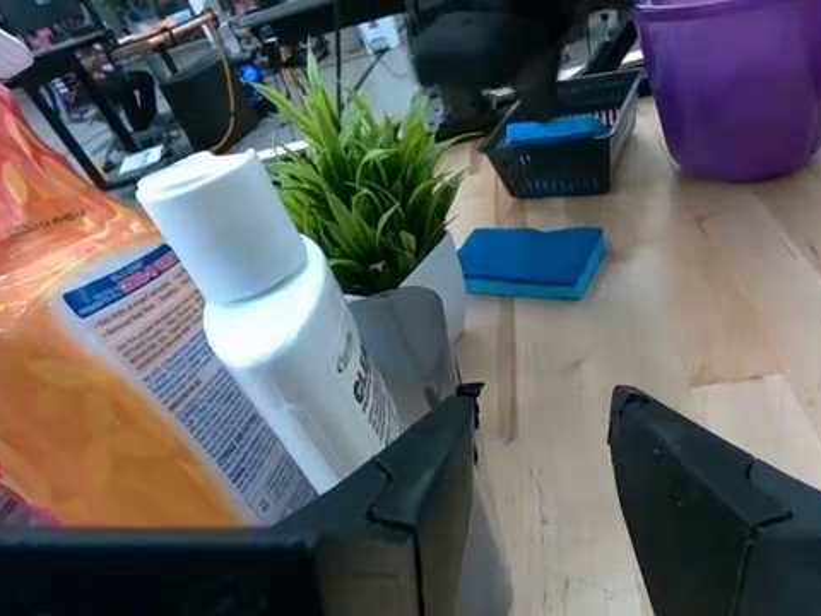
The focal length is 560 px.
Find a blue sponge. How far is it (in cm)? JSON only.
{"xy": [536, 264], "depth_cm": 36.8}
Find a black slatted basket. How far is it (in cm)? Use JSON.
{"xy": [544, 170], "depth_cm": 44.9}
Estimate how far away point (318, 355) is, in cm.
12.6
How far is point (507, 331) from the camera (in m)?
0.343
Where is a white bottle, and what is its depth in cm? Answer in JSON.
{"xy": [277, 317], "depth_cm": 12.2}
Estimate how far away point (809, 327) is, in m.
0.283
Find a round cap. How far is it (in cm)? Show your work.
Location: (209, 199)
Edges: (175, 249), (277, 196)
Size in pixels = sqrt((277 - 175)**2 + (249 - 196)**2) = 115 px
Physical size ~ 2.4 cm
Depth = focal length * physical size / size in pixels = 560 * 2.4 / 115 = 11.7 cm
